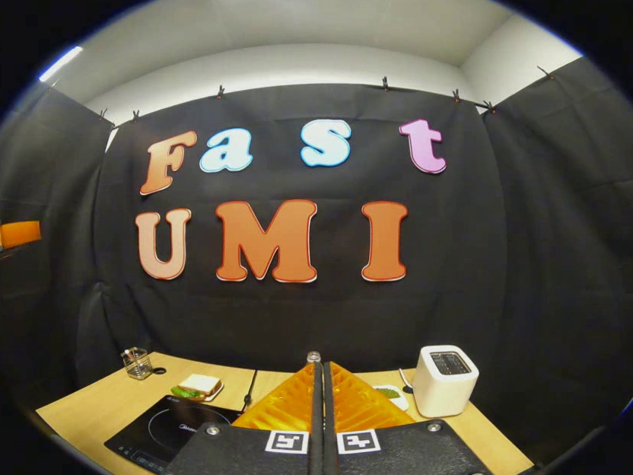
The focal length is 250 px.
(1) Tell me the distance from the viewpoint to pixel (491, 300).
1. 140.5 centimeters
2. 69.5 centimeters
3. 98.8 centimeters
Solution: 2. 69.5 centimeters
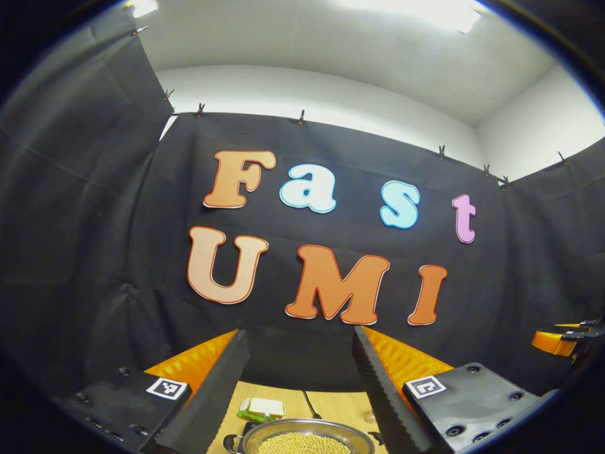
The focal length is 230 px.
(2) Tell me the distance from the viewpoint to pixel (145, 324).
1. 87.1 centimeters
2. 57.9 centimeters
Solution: 2. 57.9 centimeters
